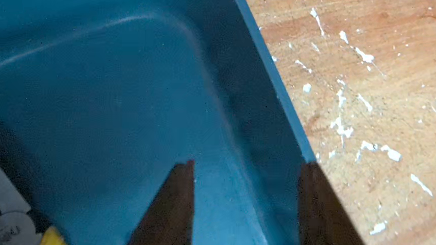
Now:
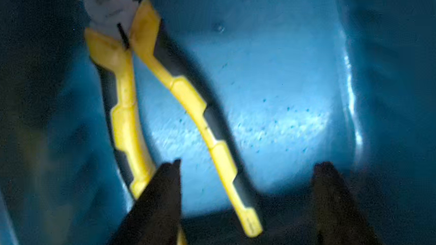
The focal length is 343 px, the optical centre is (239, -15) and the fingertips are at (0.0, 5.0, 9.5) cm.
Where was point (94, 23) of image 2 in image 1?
out of view
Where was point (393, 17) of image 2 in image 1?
[286, 182]
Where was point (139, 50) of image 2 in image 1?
out of view
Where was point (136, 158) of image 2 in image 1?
out of view
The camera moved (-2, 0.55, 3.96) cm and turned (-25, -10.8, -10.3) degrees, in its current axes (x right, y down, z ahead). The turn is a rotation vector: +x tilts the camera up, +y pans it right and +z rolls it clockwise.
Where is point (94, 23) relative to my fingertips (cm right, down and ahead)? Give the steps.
In image 1: out of view, so can't triangulate
Depth ≈ 15.3 cm
Right of the camera = (x - centre x) · depth / focal length = (94 - 239) · 15.3 / 343 = -6.5 cm
Down from the camera = (y - centre y) · depth / focal length = (23 - (-15)) · 15.3 / 343 = 1.7 cm
From the fingertips = (right, down, depth) - fingertips = (-6.5, 1.7, 15.3) - (0.0, 5.0, 9.5) = (-6.5, -3.3, 5.8) cm
Would closing now pinch that exact spot? no
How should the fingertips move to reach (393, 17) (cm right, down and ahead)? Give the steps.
In image 1: (286, 182)
Lens distortion: small
Without the rotation = (286, 182) rotated by (25, 10.8, 10.3) degrees = (323, 28)
Parallax in x = 323 - 393 = -70 px
Pixels from centre = 323 - 239 = 84 px
Depth = (focal length · move right - pixels from centre · move ahead) / parallax = (343 · (-2) - 84 · 3.96) / (-70) = (-686 - 332.64) / (-70) = -1018.64 / (-70) = 14.6 cm
Right of the camera = (x - centre x) · depth / focal length = (393 - 239) · 14.6 / 343 = 6.6 cm
Down from the camera = (y - centre y) · depth / focal length = (17 - (-15)) · 14.6 / 343 = 1.4 cm
From the fingertips = (right, down, depth) - fingertips = (6.6, 1.4, 14.6) - (0.0, 5.0, 9.5) = (6.6, -3.6, 5.1) cm
Would closing now pinch that exact spot? no
